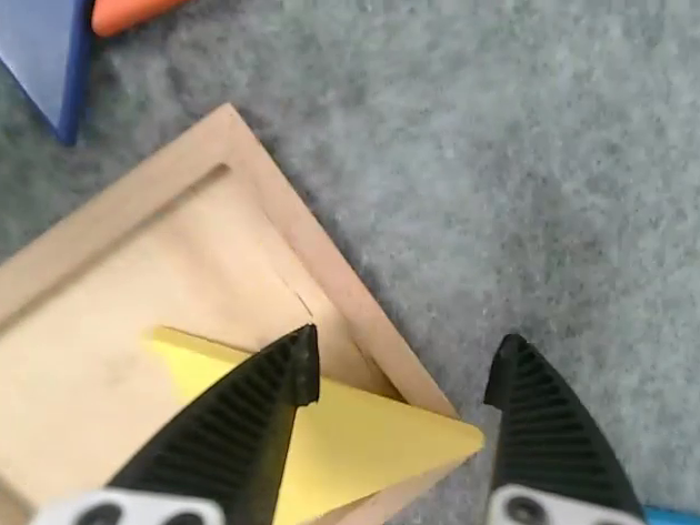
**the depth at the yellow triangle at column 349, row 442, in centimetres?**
13.8cm

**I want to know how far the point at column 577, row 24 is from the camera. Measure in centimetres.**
14.1cm

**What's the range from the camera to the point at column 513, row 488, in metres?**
0.074m

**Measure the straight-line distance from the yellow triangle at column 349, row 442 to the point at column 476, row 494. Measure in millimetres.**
56mm

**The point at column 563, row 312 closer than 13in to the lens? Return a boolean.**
true

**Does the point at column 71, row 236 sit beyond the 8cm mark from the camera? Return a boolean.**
true

